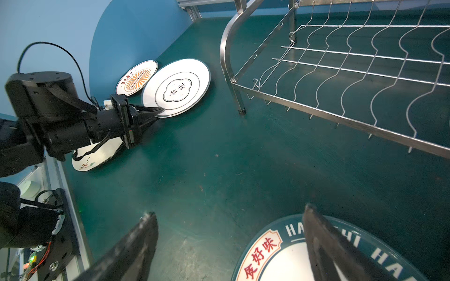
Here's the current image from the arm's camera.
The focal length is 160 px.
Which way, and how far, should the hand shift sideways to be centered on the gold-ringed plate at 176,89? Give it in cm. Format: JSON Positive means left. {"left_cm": 14.6}
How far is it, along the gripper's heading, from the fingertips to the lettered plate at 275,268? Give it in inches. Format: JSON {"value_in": 1.5}
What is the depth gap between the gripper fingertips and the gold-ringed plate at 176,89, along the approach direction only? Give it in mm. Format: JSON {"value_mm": 398}
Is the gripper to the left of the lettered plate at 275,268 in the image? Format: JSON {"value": true}
